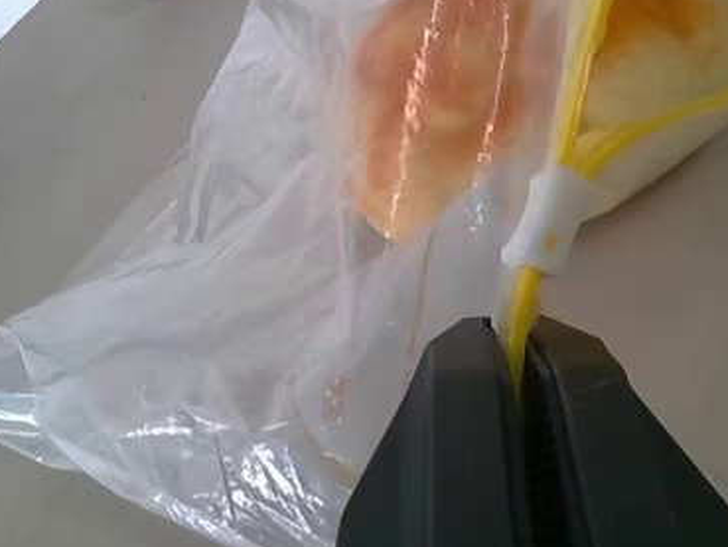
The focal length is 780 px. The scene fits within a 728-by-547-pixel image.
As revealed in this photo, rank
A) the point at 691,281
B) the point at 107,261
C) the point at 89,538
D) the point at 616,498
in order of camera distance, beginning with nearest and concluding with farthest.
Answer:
the point at 616,498
the point at 691,281
the point at 89,538
the point at 107,261

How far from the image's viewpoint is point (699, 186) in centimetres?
14.3

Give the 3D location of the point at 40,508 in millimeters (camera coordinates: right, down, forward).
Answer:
(-78, 57, 198)

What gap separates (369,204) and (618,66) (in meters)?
0.056

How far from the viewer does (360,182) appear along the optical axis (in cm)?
16.6

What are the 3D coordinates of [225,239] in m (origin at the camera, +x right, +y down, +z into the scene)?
(-0.035, -0.009, 0.207)

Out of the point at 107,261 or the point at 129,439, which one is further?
the point at 107,261

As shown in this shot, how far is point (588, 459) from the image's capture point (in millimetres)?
66

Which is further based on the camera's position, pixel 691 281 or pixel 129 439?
pixel 129 439

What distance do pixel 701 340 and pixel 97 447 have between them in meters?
0.139

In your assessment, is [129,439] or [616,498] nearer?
[616,498]

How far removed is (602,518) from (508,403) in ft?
0.050

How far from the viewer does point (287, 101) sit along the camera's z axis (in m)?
0.228

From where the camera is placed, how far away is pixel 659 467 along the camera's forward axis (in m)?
0.066

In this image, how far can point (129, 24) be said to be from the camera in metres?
0.431

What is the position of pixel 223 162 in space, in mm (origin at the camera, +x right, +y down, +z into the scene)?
(-41, -32, 236)

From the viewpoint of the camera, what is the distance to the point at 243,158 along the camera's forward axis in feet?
0.748

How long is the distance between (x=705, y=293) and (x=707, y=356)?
0.012 meters

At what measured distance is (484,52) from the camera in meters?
0.146

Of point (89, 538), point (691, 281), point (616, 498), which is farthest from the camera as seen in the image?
point (89, 538)

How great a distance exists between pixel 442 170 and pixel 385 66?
33mm

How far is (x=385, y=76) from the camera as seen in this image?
0.165 meters

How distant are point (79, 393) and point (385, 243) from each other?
0.098 meters
